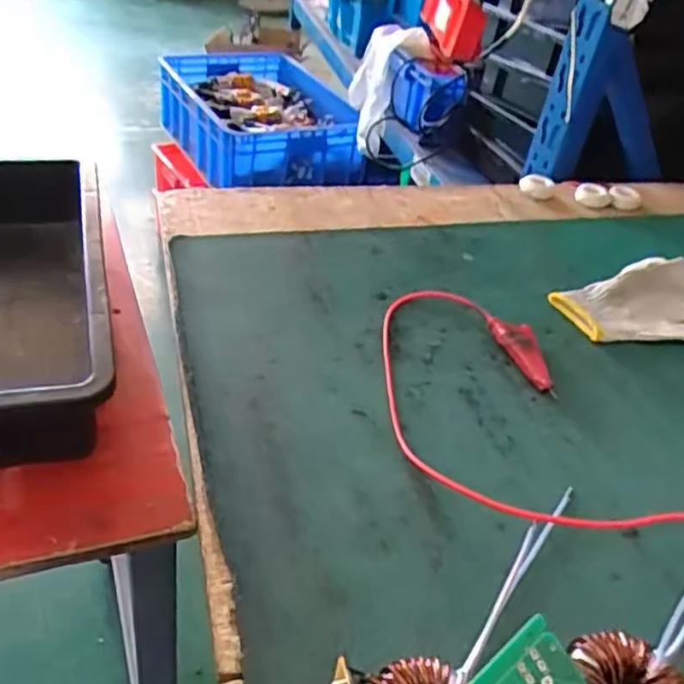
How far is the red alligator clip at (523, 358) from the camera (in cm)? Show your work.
Edge pixels: (488, 317), (551, 392)
Actual size ≈ 8.9 cm
Apparent size = √((551 − 488)² + (392 − 317)²) = 98 px
Focal length ≈ 670 px
Depth = focal length × actual size / apparent size = 670 × 8.9 / 98 = 60.8 cm
